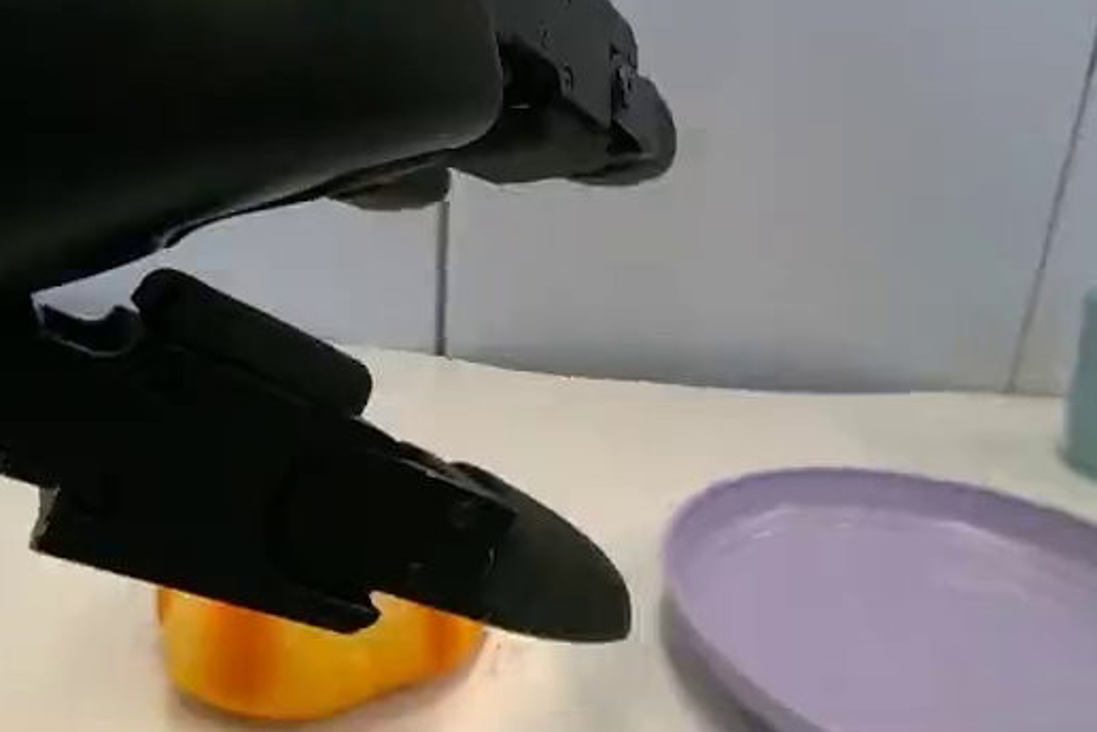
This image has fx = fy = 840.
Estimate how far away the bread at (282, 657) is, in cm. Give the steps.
Real size ≈ 9.3 cm
Edge pixels: (164, 653), (469, 664)
Size in pixels = √((469 - 164)² + (664 - 653)²) = 305 px
Distance = focal length × real size / size in pixels = 840 × 9.3 / 305 = 25.6 cm
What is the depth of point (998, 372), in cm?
56.8
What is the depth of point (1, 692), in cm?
24.6
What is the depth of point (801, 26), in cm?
50.3
